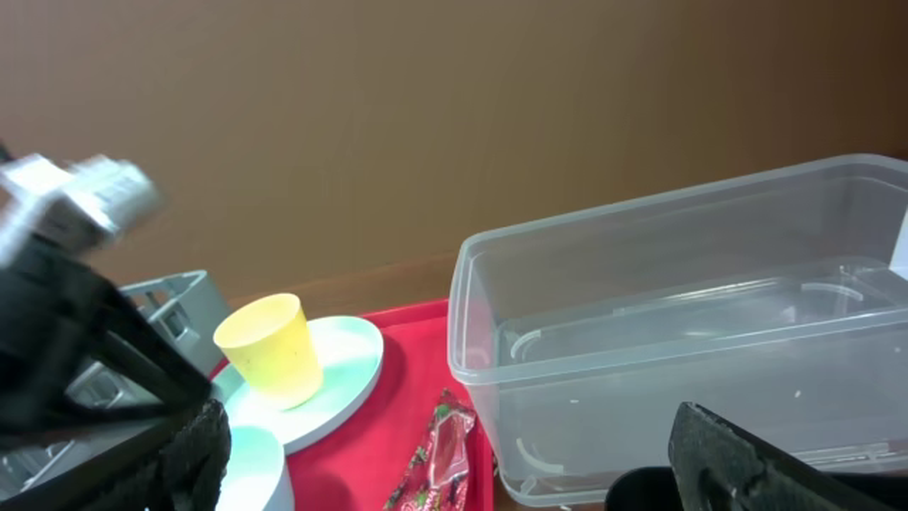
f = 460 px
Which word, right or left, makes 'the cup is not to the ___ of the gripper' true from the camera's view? Right
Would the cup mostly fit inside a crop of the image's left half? Yes
